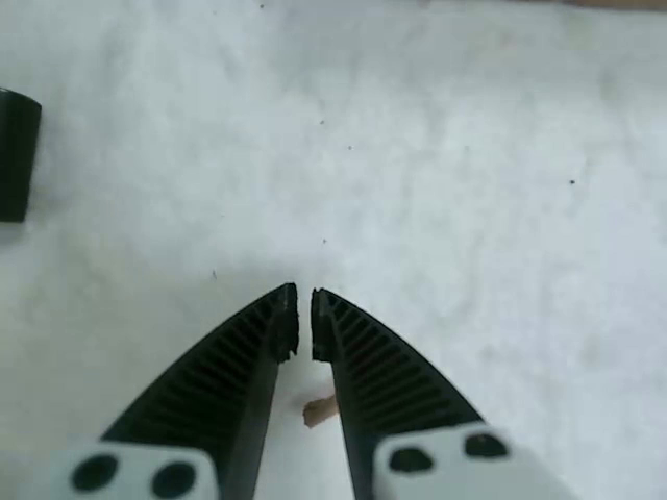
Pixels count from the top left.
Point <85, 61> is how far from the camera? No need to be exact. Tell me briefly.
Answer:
Point <85, 61> has a depth from the camera of 17 centimeters.
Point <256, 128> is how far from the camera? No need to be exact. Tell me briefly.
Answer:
Point <256, 128> has a depth from the camera of 17 centimeters.
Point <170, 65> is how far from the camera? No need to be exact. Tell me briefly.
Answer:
Point <170, 65> has a depth from the camera of 17 centimeters.
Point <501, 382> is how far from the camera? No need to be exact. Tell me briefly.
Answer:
Point <501, 382> has a depth from the camera of 18 centimeters.
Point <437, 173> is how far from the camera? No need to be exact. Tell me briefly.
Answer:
Point <437, 173> has a depth from the camera of 18 centimeters.
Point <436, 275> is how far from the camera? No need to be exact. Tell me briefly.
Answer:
Point <436, 275> has a depth from the camera of 18 centimeters.
